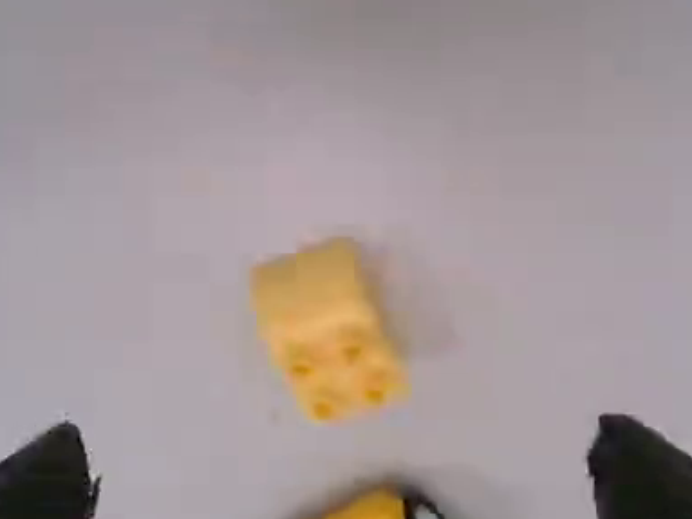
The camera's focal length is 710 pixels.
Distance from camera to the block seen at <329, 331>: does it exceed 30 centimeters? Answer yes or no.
no
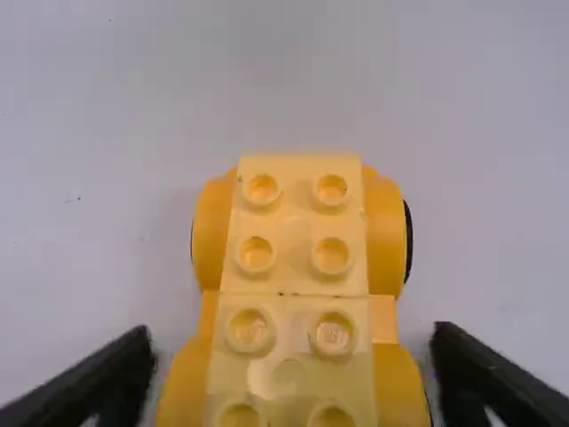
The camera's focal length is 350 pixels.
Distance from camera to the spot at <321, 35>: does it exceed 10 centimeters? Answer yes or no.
yes
